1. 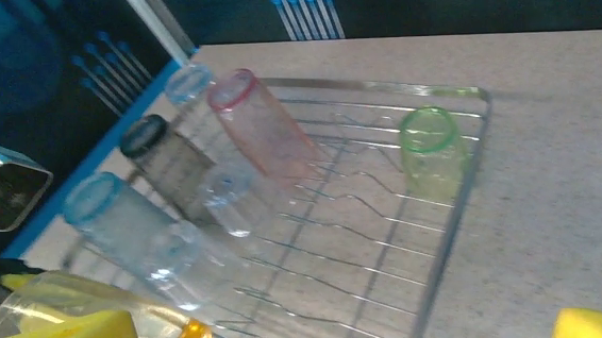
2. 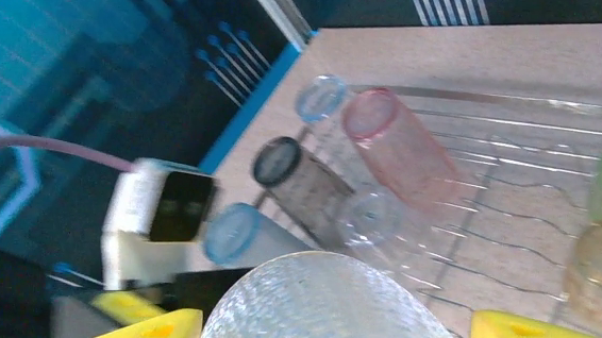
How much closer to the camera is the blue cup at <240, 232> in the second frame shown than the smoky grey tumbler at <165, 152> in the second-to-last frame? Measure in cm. 6.3
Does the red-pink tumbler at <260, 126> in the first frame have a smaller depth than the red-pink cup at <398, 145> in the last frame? no
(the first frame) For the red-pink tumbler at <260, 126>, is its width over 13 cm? no
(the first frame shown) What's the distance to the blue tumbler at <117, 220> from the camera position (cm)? 41.7
